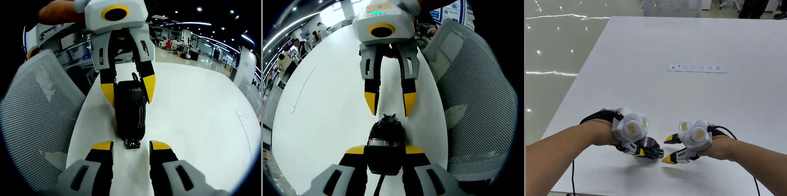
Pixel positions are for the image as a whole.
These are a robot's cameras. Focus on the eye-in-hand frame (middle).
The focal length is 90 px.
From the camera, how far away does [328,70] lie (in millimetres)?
317

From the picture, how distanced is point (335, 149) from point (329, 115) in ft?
0.330

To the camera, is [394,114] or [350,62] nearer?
[394,114]

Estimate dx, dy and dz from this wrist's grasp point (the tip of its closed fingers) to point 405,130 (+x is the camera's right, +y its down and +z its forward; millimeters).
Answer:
(31, -2, 55)

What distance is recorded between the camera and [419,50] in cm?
29.2

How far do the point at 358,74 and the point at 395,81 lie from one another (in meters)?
0.130

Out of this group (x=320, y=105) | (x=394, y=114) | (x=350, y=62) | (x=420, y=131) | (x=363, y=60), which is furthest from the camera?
(x=350, y=62)

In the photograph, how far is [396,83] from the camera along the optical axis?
0.741 feet

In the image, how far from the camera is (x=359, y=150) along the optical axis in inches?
3.32

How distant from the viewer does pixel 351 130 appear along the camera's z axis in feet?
0.599

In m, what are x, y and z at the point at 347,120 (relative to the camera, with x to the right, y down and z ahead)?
(-0.101, 0.041, 0.194)

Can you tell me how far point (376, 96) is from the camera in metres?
0.159

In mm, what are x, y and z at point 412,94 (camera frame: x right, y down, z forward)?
(38, -15, 139)

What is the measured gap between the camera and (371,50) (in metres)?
0.116

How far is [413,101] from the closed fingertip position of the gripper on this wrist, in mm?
78

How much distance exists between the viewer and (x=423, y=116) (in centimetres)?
17.9

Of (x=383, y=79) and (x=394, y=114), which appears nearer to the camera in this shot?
(x=394, y=114)

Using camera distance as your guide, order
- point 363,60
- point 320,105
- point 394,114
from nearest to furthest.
point 363,60 < point 394,114 < point 320,105

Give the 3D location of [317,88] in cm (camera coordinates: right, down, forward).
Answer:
(-30.1, -6.3, 27.1)

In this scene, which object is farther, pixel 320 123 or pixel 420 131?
pixel 320 123

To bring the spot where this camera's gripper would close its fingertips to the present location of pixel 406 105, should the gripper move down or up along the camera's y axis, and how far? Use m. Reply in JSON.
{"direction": "up", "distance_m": 0.056}

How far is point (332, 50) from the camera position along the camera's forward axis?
447mm

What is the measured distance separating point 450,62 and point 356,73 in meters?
0.302

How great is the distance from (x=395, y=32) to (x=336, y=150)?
253mm

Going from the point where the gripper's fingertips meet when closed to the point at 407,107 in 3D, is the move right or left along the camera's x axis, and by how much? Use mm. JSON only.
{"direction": "right", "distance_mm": 28}

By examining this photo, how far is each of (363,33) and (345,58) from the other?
0.356m

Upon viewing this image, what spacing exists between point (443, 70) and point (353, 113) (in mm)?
284
